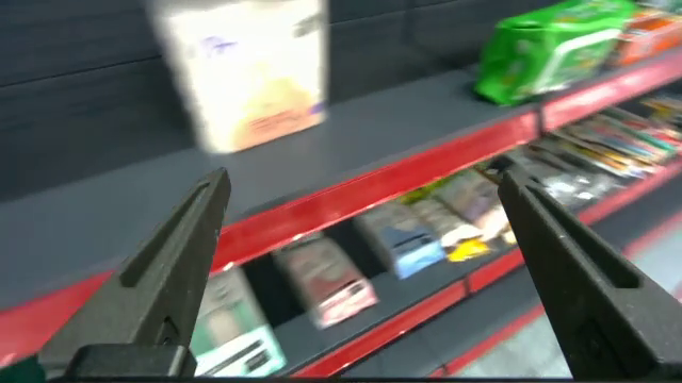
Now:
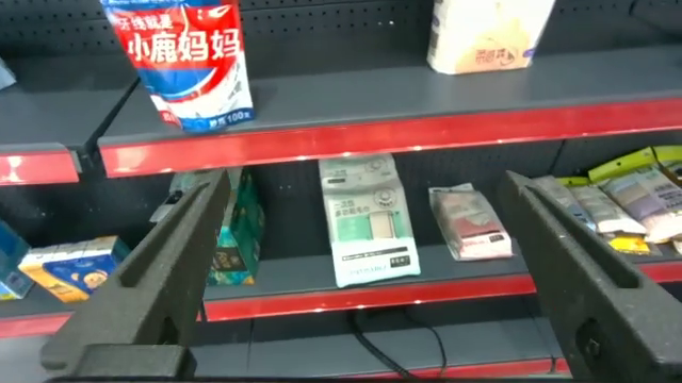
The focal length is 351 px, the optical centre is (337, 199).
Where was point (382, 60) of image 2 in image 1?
[144, 146]
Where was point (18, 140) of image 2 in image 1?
out of view
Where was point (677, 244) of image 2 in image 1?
[504, 236]
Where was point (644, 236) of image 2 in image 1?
[479, 237]
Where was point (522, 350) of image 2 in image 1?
[418, 371]
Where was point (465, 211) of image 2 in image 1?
[316, 267]
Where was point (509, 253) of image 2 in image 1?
[371, 301]
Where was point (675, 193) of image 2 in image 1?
[491, 190]
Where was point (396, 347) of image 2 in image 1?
out of view
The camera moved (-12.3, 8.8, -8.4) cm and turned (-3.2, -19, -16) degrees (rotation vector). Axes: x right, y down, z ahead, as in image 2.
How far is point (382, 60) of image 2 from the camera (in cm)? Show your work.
In image 1: (144, 146)
Lens distortion: small
Without the rotation = (144, 146) rotated by (3.2, 19, 16) degrees = (295, 101)
Disparity in x = 295 - 382 = -87 px
Pixels from centre = 295 - 337 = -42 px
Depth = (focal length * move right - pixels from centre * move ahead) / disparity = (351 * (-12.3) - (-42) * (-8.4)) / (-87) = (-4317.3 - 352.8) / (-87) = -4670.1 / (-87) = 53.7 cm
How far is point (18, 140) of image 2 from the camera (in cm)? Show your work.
In image 1: out of view, so can't triangulate
Depth ~ 43.1 cm
